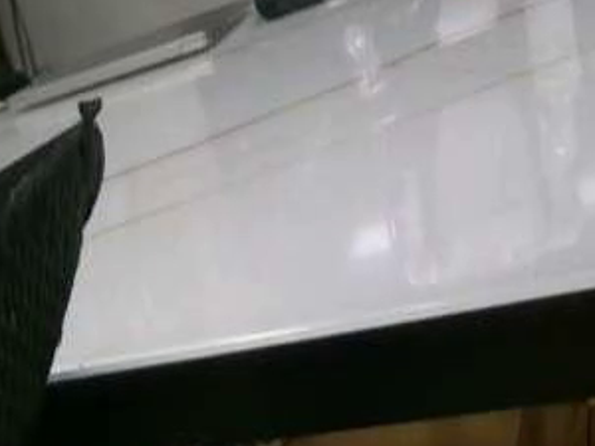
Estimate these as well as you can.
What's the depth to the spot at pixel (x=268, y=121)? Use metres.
0.470

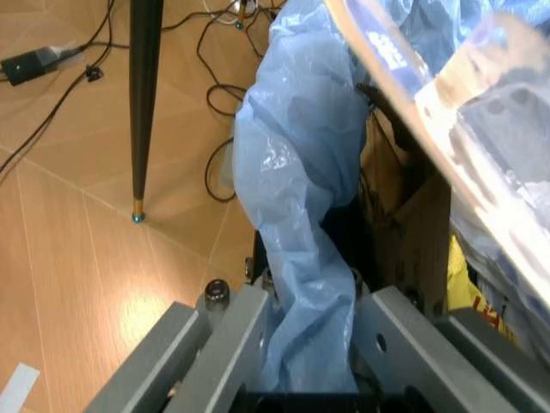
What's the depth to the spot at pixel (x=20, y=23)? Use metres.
0.911

